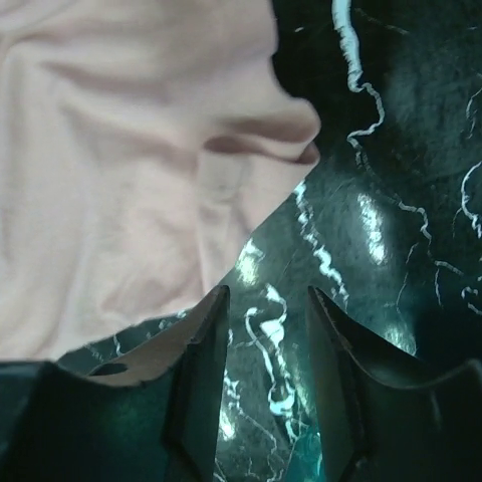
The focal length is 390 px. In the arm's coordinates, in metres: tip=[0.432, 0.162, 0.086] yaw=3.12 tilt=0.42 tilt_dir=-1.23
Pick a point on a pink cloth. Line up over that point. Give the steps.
Pink cloth: pixel (125, 135)
Where the gripper would land: (289, 219)
Offset right in the image ≈ -0.084 m
Offset up in the image ≈ 0.044 m
Image right, in the arm's axes = (cos(yaw), sin(yaw)) = (cos(3.12), sin(3.12)) = (-1.000, 0.022)
Image up, in the arm's axes = (-sin(yaw), cos(yaw)) = (-0.022, -1.000)
Move = offset right × image right + offset up × image up = -0.084 × (-1.000, 0.022) + 0.044 × (-0.022, -1.000) = (0.083, -0.046) m
Target = tip + move = (0.432, 0.162) + (0.083, -0.046) = (0.515, 0.116) m
Length of the move = √(0.083² + (-0.046)²) = 0.095 m
Lined up before the move (within 0.02 m)? 0.095 ≥ 0.02, so no
